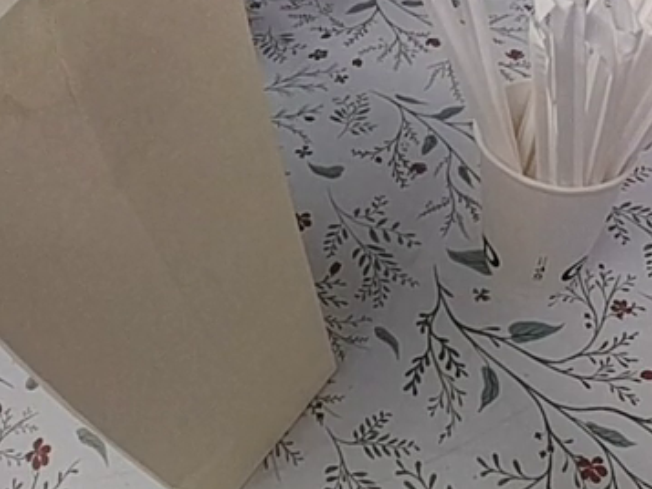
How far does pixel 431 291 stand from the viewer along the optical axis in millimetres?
373

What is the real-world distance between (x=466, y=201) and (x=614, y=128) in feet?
0.64

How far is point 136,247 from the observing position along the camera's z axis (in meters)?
0.18

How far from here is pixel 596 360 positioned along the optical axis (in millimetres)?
328

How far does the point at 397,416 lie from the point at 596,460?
0.361 feet

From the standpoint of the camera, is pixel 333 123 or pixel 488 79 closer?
pixel 488 79

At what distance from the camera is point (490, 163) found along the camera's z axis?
0.964 feet

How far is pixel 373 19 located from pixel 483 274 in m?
0.31

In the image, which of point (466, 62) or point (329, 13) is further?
point (329, 13)

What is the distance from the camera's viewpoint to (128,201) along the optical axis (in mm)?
170

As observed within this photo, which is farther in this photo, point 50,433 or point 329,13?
point 329,13

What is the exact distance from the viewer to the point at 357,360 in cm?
35.1

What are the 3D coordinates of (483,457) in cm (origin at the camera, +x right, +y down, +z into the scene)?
(8.0, 11.1, 30.4)

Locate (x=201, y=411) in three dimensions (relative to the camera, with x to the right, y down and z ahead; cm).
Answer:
(-5.2, 6.8, 24.9)

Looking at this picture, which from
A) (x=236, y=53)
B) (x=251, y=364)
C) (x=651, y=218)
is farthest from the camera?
(x=651, y=218)

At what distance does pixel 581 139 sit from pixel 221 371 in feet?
0.57

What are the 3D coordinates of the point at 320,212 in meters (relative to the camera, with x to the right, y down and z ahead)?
(-0.004, -0.022, 0.425)

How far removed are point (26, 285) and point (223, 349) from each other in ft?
0.34

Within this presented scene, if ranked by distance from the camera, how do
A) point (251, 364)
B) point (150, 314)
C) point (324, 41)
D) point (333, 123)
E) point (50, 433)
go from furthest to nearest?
point (324, 41) > point (333, 123) > point (50, 433) > point (251, 364) > point (150, 314)

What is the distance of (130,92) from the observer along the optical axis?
153mm

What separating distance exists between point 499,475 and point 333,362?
0.11m

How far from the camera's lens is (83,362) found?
182 mm

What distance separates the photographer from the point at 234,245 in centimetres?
22.2
